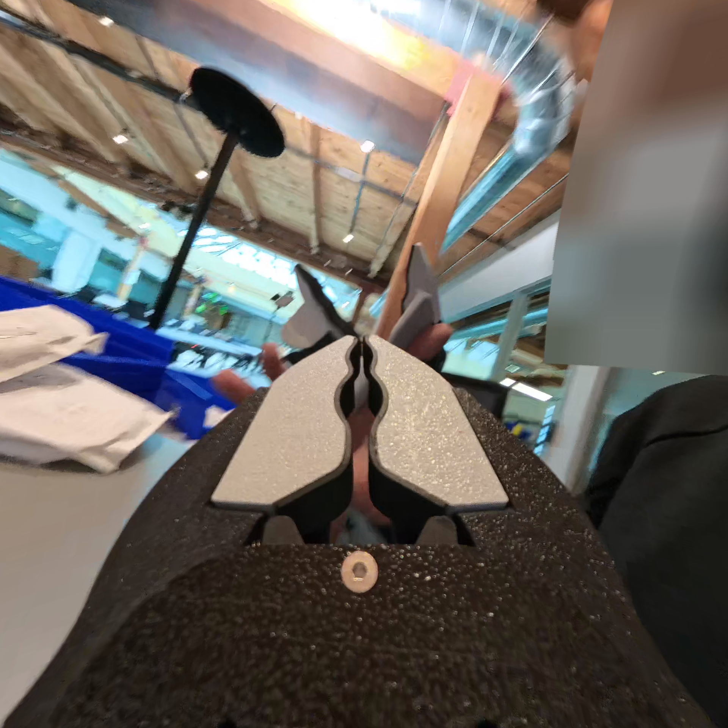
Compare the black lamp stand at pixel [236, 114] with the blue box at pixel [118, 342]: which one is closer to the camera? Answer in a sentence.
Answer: Pretty sure it's the blue box.
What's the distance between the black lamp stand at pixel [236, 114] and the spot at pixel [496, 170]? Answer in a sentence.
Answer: I'd say 1.672m.
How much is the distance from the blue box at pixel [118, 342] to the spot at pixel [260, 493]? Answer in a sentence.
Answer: My estimate is 0.711m.
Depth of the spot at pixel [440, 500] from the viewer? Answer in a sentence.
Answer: I'd say 0.064m.
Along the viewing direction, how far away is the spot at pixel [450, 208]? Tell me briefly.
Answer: 1.672m.
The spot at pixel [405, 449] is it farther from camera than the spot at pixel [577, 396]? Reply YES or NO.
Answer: NO
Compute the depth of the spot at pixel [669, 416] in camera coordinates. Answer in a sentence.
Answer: Its depth is about 0.259m.
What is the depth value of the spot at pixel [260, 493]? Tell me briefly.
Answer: Close to 0.065m.
